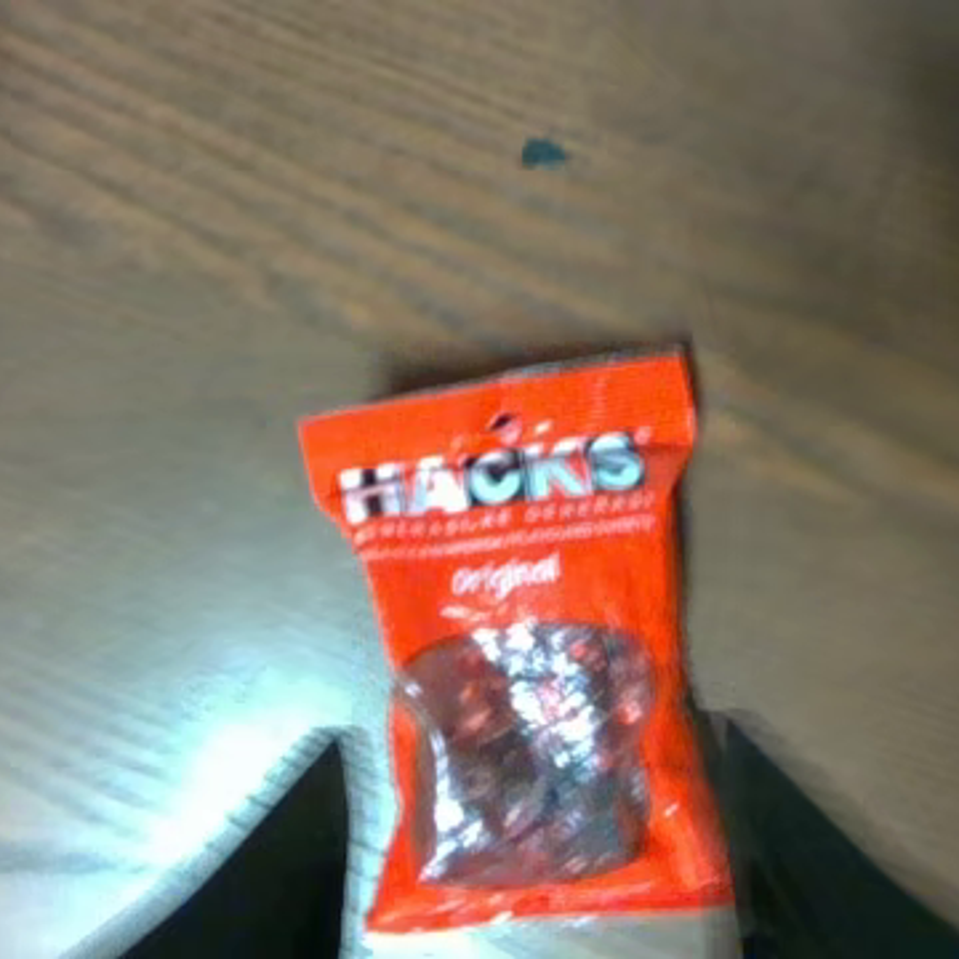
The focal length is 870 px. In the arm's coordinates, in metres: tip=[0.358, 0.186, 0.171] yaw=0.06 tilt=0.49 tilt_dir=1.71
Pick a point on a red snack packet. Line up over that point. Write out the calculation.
Red snack packet: at (496, 480)
Where the gripper would land: (541, 634)
Gap right in the image ≈ -0.012 m
Gap up in the image ≈ 0.043 m
Image right, in the arm's axes = (cos(yaw), sin(yaw)) = (cos(0.06), sin(0.06)) = (0.998, 0.060)
Image up, in the arm's axes = (-sin(yaw), cos(yaw)) = (-0.060, 0.998)
Move = gap right * image right + gap up * image up = -0.012 * (0.998, 0.060) + 0.043 * (-0.060, 0.998) = (-0.015, 0.042) m
Goal = tip + move = (0.358, 0.186) + (-0.015, 0.042) = (0.343, 0.228) m
Distance to move = sqrt((-0.015)^2 + 0.042^2) = 0.045 m
Lined up to begin with (within 0.02 m)? 0.045 >= 0.02, so no
